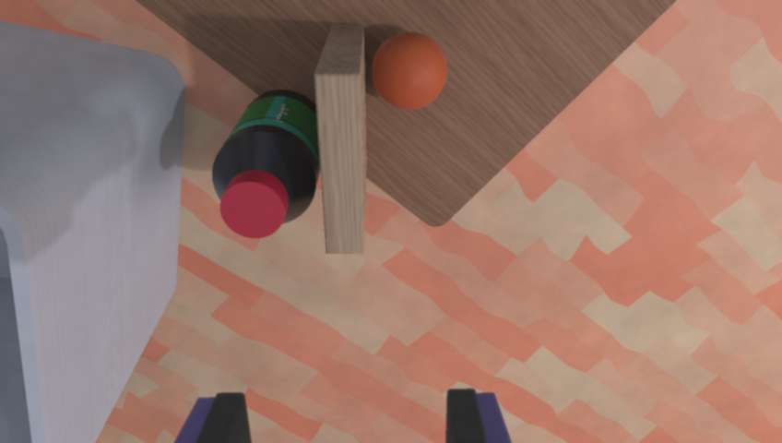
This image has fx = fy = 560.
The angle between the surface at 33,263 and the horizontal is 90 degrees.
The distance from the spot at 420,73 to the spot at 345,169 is 9 cm.
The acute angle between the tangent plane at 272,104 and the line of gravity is 0 degrees.
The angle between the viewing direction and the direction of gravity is 29 degrees.
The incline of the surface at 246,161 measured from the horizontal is 57 degrees.
